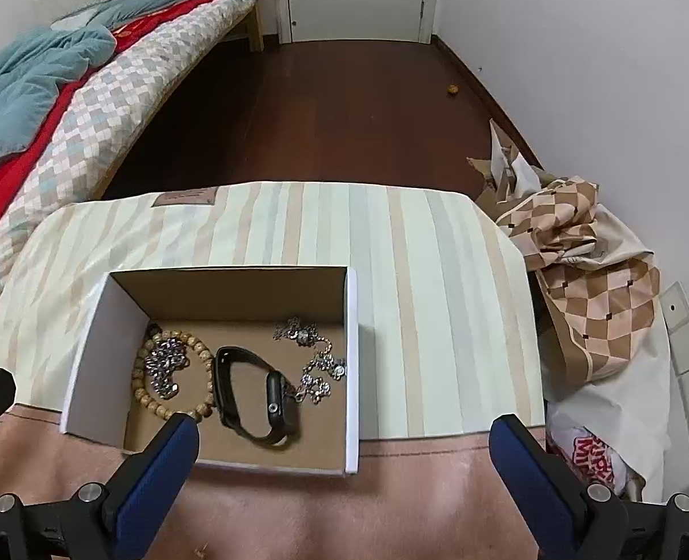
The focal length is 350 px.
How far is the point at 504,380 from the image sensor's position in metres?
0.240

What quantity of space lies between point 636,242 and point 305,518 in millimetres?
718

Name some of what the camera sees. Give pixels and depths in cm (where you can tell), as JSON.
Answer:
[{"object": "steel chain", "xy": [166, 366]}, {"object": "open box", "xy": [83, 354], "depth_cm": 17.9}, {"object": "black watch", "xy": [255, 397], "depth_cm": 23.2}, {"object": "pink cloth", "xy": [346, 546], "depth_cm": 17.9}, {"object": "striped cloth", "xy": [437, 294], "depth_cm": 28.2}, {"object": "bead bracelet", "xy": [139, 386]}]

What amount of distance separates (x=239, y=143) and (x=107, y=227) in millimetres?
946

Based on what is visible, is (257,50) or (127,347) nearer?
(127,347)

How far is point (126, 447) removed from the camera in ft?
0.680

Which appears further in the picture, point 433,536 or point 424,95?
point 424,95

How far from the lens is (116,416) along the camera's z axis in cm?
20.5

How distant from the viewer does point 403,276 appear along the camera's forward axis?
292 millimetres

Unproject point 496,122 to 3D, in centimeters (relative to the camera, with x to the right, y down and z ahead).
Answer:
(62.1, -66.7, 125.6)

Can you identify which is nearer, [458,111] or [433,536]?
[433,536]

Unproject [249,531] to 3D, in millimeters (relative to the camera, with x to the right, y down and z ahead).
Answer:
(-63, 164, 182)

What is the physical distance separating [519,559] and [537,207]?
59.3cm

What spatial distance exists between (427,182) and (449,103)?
607 millimetres

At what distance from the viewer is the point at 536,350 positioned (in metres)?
0.256

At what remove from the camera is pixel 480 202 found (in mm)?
754

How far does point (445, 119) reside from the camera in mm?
1278

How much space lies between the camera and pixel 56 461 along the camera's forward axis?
19.2cm
